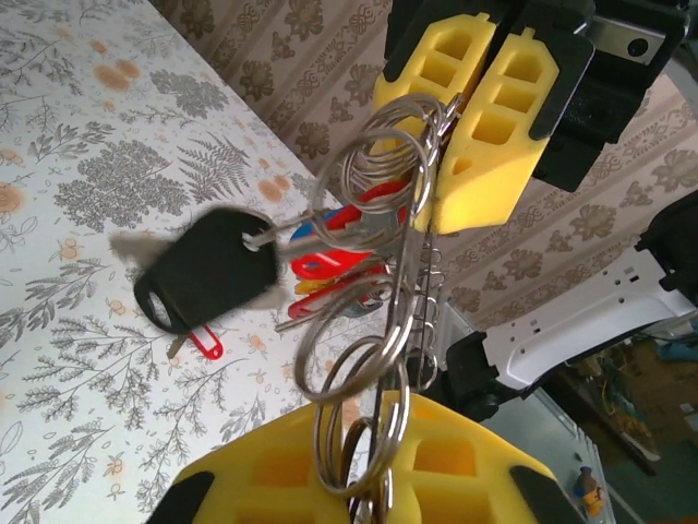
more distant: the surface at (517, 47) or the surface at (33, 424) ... surface at (33, 424)
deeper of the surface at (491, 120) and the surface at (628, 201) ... surface at (628, 201)
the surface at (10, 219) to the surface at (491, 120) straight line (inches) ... 15.4
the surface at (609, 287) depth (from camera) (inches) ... 16.2
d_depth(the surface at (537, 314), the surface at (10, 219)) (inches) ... 5.1
